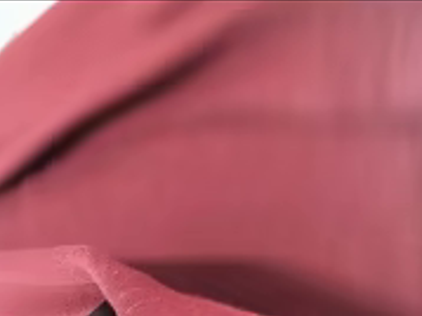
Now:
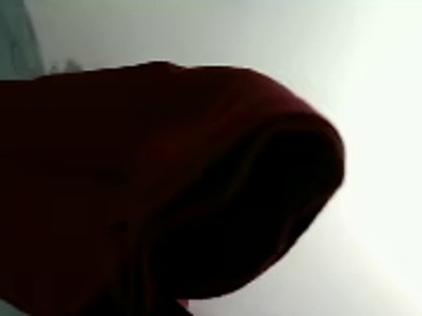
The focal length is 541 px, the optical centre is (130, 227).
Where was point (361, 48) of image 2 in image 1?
out of view
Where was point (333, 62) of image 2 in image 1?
out of view
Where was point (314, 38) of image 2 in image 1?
out of view
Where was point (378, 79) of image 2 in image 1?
out of view
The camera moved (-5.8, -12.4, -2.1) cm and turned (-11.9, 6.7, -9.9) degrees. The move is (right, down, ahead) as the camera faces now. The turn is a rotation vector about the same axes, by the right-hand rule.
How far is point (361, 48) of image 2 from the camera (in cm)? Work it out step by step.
Match in image 1: out of view, so can't triangulate
Depth ≈ 26.5 cm
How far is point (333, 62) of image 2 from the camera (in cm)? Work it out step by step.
Match in image 1: out of view, so can't triangulate
Depth ≈ 27.7 cm
